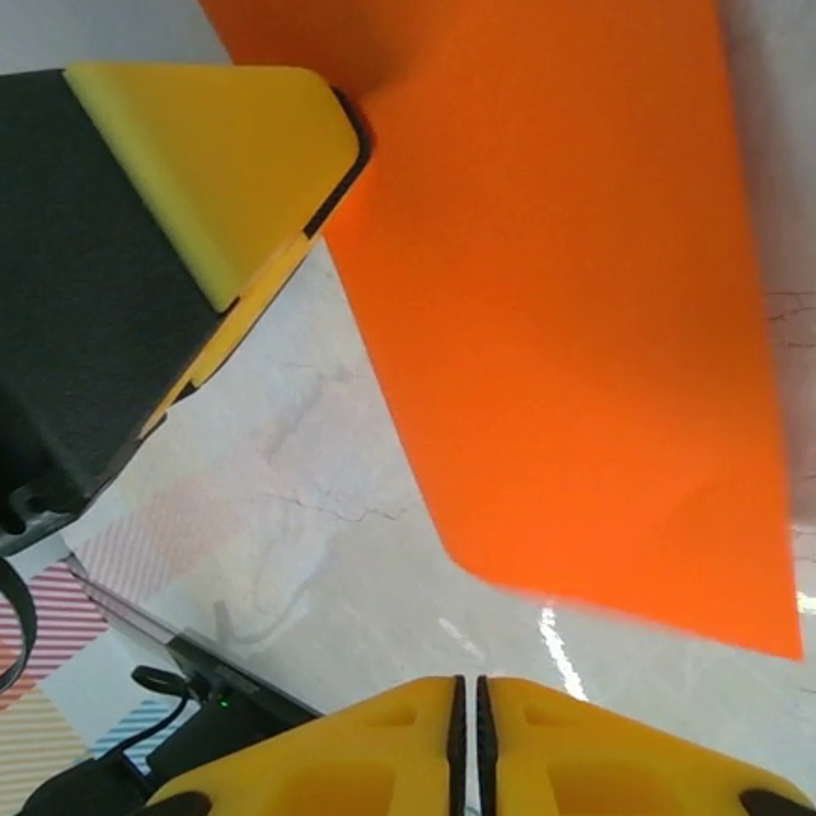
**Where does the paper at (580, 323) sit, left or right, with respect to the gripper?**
right

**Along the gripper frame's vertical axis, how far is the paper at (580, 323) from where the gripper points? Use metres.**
up by 0.033

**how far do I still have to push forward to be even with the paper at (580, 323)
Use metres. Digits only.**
0.058

